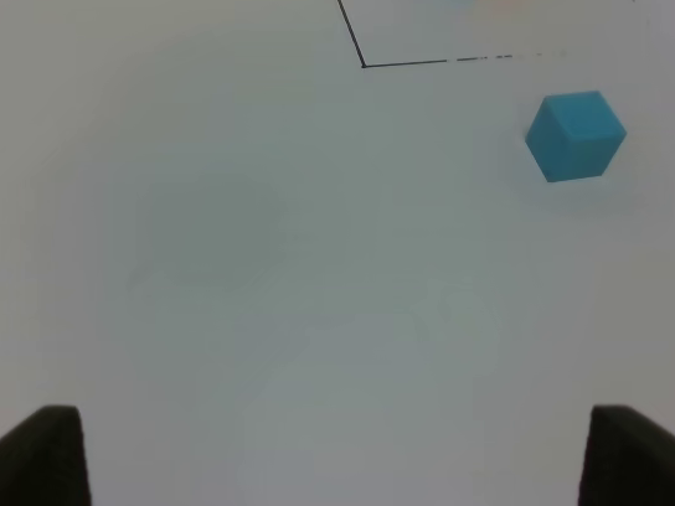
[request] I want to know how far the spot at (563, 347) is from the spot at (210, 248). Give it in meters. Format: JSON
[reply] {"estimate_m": 0.190}
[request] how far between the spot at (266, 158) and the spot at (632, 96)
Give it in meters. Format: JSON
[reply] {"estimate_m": 0.260}
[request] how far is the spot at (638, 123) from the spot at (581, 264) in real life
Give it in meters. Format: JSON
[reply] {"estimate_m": 0.137}
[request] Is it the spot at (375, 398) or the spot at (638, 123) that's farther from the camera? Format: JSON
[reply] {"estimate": "spot at (638, 123)"}
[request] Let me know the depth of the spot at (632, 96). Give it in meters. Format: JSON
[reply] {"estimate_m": 0.521}
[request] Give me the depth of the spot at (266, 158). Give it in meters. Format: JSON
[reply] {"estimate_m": 0.442}
